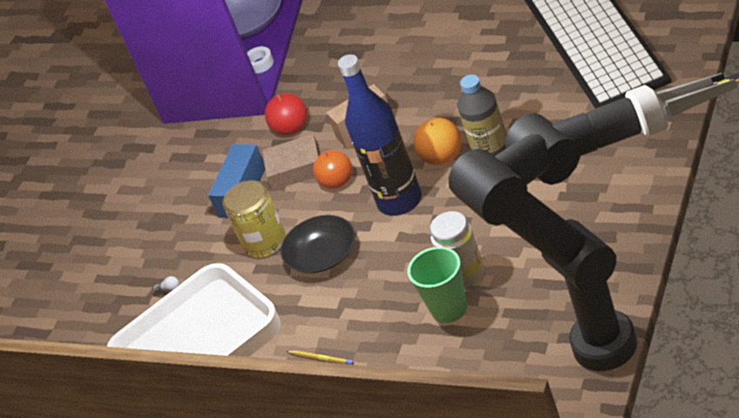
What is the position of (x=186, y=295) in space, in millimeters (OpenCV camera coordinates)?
(-291, 138, 3048)

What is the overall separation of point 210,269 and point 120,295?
0.17 metres

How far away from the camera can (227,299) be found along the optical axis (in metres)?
3.03

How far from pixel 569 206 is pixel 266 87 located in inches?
26.07

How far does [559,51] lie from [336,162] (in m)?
0.43

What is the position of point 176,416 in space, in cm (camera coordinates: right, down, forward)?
(-26.2, 28.2, 259.4)

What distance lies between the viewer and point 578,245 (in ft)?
8.43

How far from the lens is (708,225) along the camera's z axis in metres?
4.17

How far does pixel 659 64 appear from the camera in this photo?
312.3cm

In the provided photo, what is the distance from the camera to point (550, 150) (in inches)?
101.15

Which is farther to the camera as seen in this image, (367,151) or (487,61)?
(487,61)

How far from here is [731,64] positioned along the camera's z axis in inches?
177.26

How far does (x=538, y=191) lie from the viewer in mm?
3014

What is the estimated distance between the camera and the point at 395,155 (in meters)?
2.98

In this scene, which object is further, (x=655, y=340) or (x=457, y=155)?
(x=655, y=340)

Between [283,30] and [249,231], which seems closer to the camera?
[249,231]

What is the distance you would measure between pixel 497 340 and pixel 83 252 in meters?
0.78
